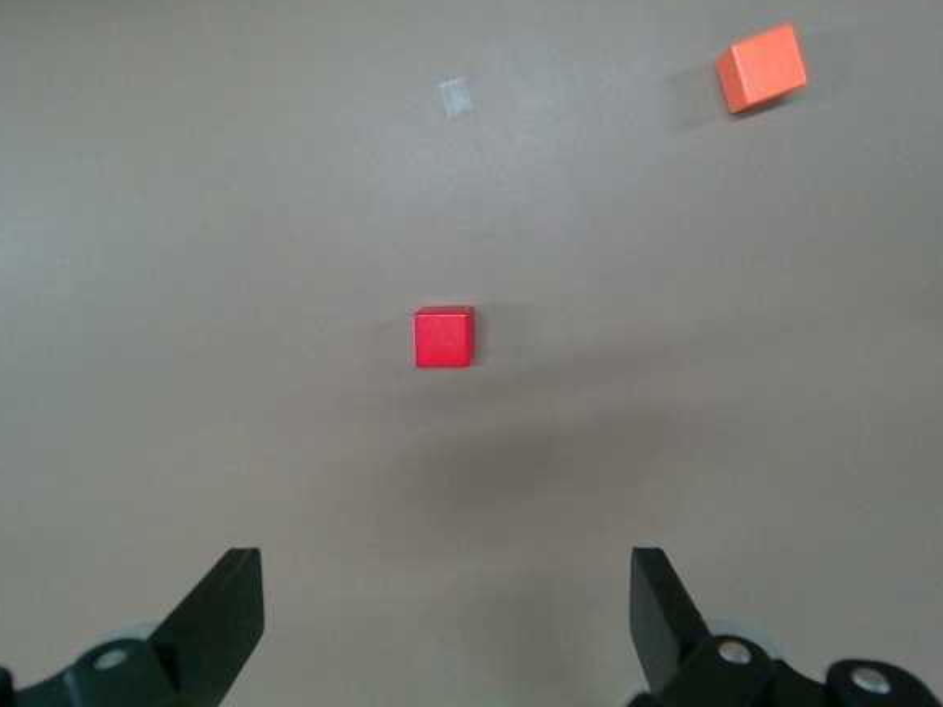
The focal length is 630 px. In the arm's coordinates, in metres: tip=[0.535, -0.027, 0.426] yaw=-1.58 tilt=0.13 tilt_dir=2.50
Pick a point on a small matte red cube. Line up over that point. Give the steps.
Small matte red cube: pixel (444, 331)
Going straight down, the gripper lands at: (512, 305)
Gap right in the image: about -0.056 m
Gap up in the image: about -0.015 m
Image right, in the arm's axes = (cos(yaw), sin(yaw)) = (cos(-1.58), sin(-1.58)) = (-0.009, -1.000)
Image up, in the arm's axes = (-sin(yaw), cos(yaw)) = (1.000, -0.009)
Move = gap right * image right + gap up * image up = -0.056 * (-0.009, -1.000) + (-0.015) * (1.000, -0.009) = (-0.014, 0.056) m
Target = tip + move = (0.535, -0.027) + (-0.014, 0.056) = (0.521, 0.029) m
Length of the move = sqrt((-0.014)^2 + 0.056^2) = 0.058 m
Lined up before moving (within 0.02 m)? 0.058 >= 0.02, so no
